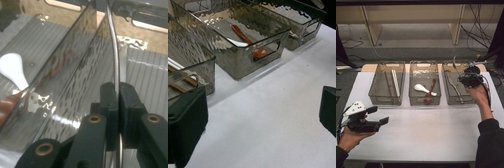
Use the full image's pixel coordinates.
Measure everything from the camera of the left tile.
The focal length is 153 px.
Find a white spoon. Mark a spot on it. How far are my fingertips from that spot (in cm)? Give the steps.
Where the fingertips would meet: pixel (114, 93), depth ≈ 11.2 cm
White spoon: pixel (12, 70), depth ≈ 24.6 cm
Ahead = object depth - fingertip depth = 24.6 - 11.2 = 13.4 cm
Right of the fingertips ≈ -15.5 cm
Down from the fingertips ≈ -2.9 cm
Straight-line distance = sqrt(ahead^2 + right^2 + down^2) = sqrt(13.4^2 + (-15.5)^2 + (-2.9)^2) = 20.7 cm
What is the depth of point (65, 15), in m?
0.316
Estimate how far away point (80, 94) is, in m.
0.221
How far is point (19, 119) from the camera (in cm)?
16.2
